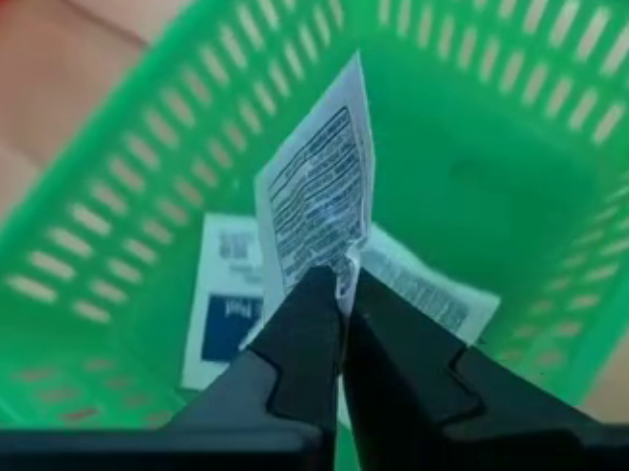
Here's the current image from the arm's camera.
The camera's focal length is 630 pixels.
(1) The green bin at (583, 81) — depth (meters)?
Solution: It's about 0.156 m away.
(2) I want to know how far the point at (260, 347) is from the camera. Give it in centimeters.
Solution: 7.7 cm or so.
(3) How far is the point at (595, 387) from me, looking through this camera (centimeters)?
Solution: Maybe 16.2 cm.
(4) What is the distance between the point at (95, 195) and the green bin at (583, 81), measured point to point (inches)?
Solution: Somewhere around 4.8 in.
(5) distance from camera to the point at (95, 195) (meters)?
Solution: Its depth is about 0.146 m.
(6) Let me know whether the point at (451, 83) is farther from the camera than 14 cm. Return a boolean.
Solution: True
